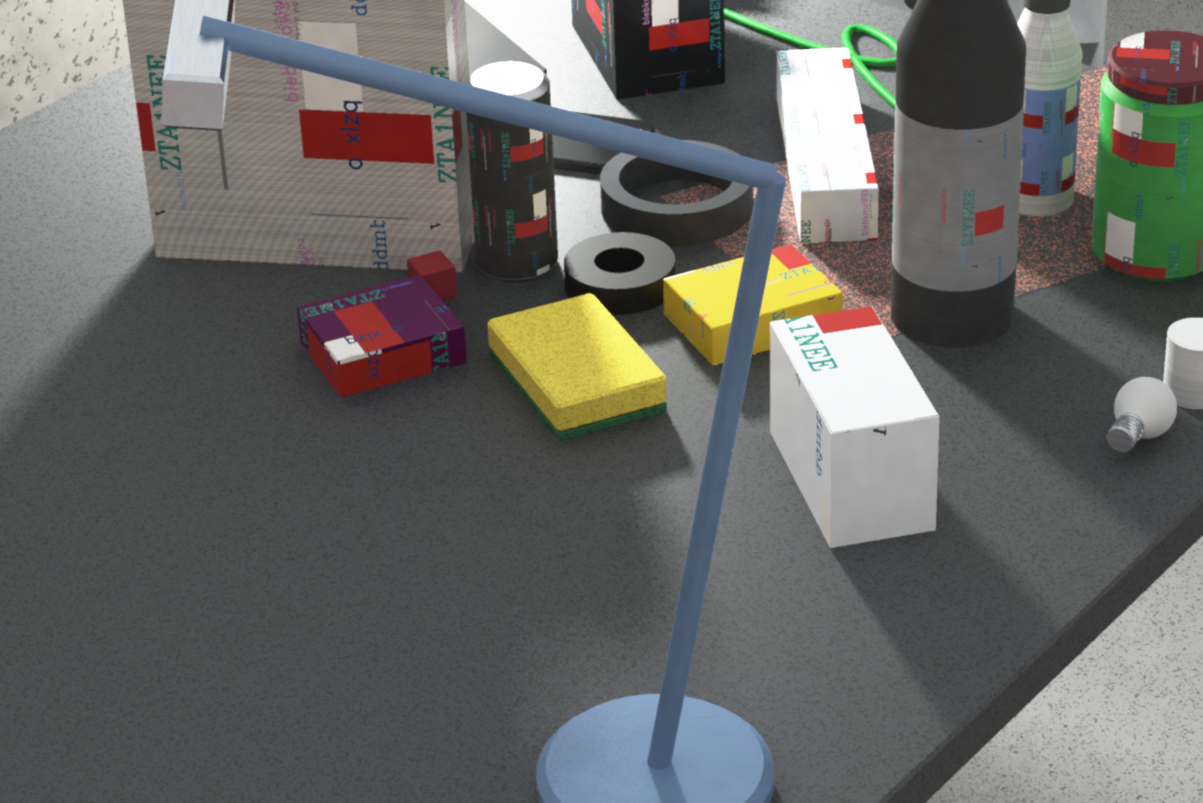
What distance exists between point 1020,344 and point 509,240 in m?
0.327

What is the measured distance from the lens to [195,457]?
1789mm

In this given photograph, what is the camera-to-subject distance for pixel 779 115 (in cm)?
212.0

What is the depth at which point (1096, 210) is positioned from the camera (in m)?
1.924

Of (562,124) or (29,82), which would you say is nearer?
(562,124)

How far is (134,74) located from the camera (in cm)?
191.4

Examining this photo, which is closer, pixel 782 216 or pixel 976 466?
pixel 976 466

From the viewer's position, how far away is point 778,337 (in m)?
1.734

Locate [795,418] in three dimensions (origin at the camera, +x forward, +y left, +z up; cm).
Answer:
(172.3, -11.0, -1.0)

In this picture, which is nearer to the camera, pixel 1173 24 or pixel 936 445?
pixel 936 445

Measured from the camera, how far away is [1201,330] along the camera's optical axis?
179.3cm

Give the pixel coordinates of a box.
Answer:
(382,335)

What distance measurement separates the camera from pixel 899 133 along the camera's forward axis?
5.940 ft

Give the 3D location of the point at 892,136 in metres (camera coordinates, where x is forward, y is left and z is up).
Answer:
(2.092, -0.200, 0.182)

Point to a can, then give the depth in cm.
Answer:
(512,181), 190.1 cm

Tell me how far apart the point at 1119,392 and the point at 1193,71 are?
22.3 centimetres

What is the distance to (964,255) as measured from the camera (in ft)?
5.991

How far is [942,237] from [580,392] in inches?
9.35

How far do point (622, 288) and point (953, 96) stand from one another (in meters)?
0.254
